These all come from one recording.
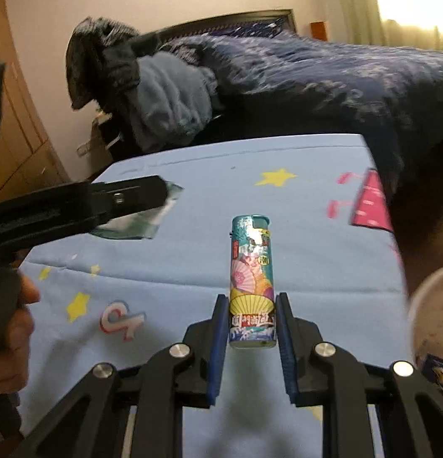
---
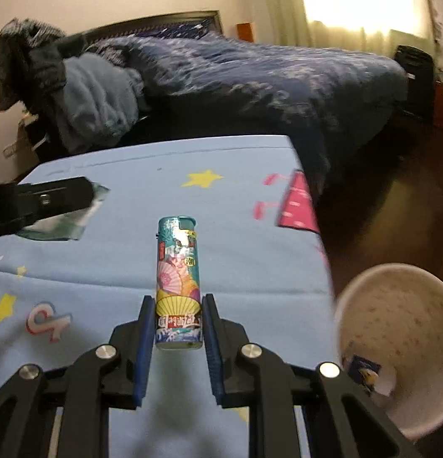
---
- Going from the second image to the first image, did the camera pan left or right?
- Left
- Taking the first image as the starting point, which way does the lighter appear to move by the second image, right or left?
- Left
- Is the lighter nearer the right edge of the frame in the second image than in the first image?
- No
